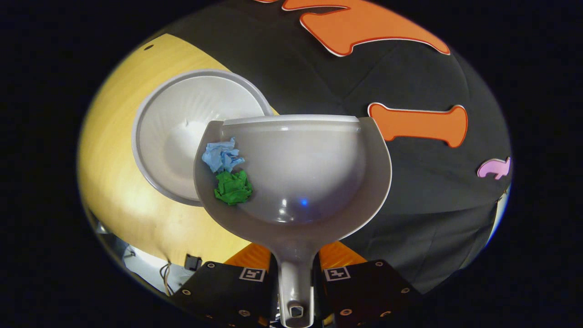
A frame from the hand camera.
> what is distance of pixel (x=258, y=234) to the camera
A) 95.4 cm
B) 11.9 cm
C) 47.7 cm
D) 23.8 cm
B
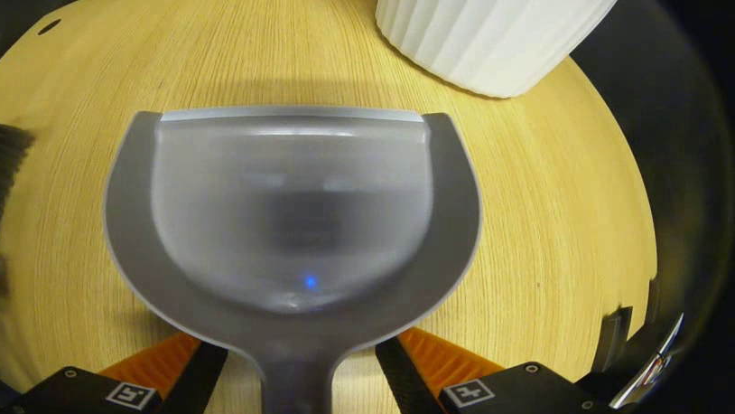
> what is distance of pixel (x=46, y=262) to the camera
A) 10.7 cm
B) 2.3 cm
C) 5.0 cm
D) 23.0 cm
A
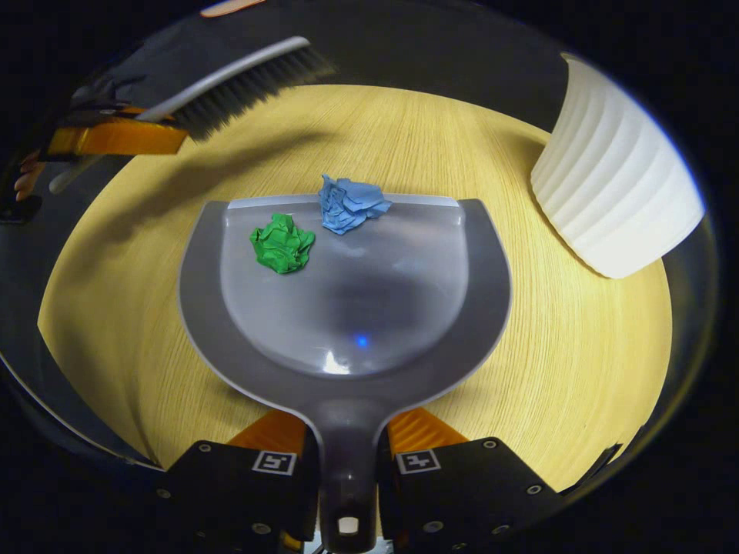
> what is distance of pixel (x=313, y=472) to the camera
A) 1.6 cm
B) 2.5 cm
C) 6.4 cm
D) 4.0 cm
C
